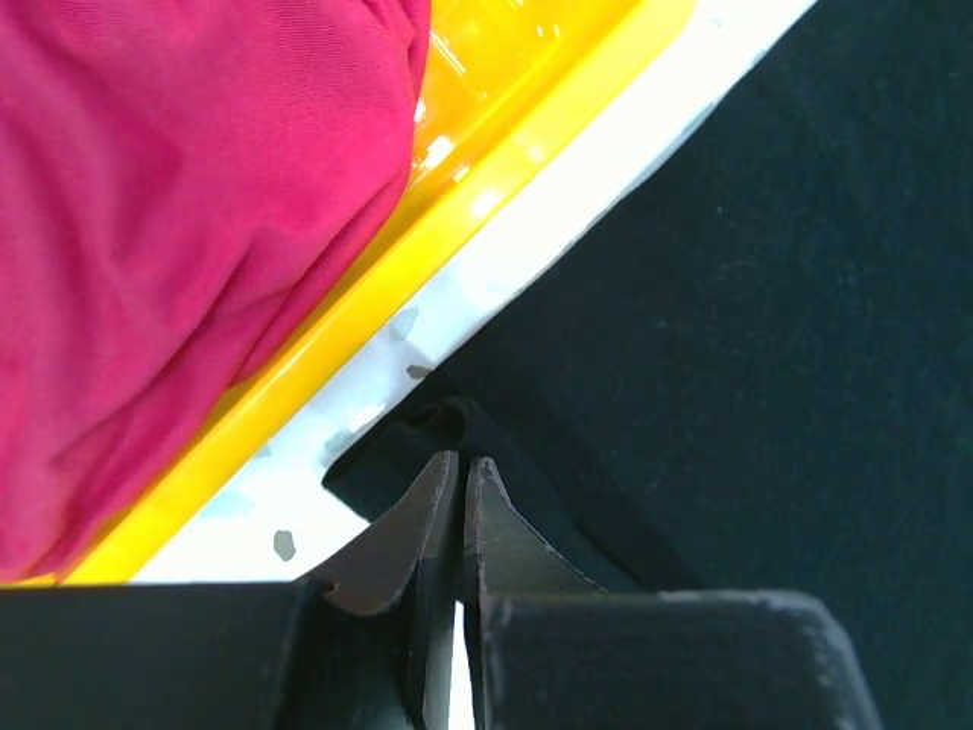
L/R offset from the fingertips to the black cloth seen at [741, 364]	right: 105 millimeters
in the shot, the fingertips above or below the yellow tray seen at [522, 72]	below
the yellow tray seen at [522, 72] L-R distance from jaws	right: 17 millimeters
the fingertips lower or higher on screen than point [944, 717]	higher
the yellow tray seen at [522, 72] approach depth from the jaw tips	110 millimeters
